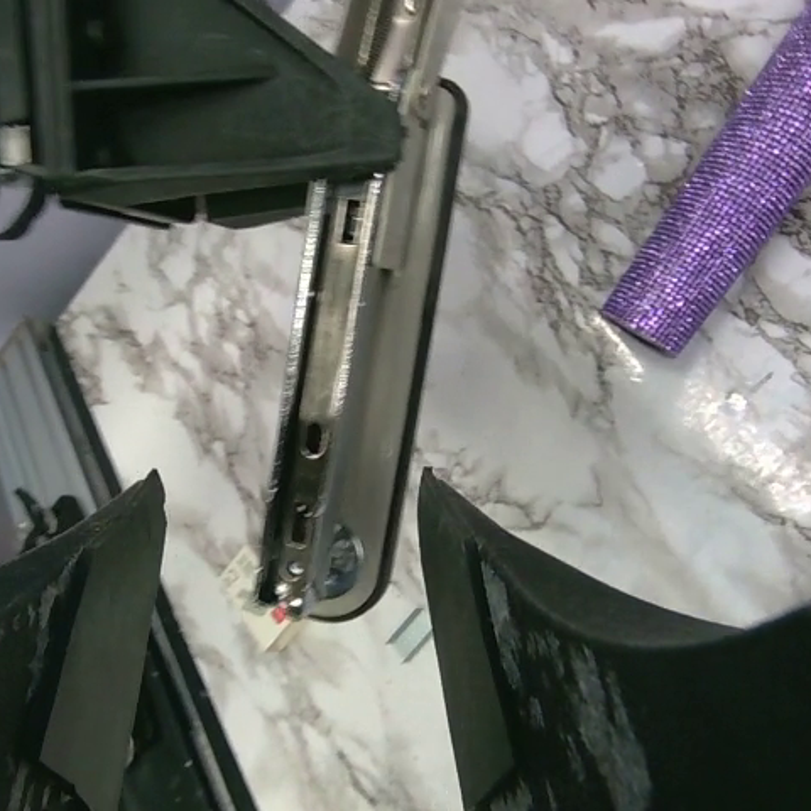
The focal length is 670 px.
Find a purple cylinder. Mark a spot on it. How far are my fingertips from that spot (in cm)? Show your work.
Where the fingertips would meet: at (289, 496), depth: about 14.9 cm
Purple cylinder: at (791, 119), depth: about 24.1 cm
Forward = object depth - fingertip depth = 24.1 - 14.9 = 9.2 cm
Right of the fingertips: about 18.0 cm
Down from the fingertips: about -12.6 cm
Total distance = sqrt(forward^2 + right^2 + down^2) = sqrt(9.2^2 + 18.0^2 + (-12.6)^2) = 23.8 cm
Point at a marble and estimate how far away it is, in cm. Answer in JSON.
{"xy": [690, 480], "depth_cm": 27.1}
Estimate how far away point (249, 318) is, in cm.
44.0
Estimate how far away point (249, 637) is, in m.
0.391
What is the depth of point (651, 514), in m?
0.277
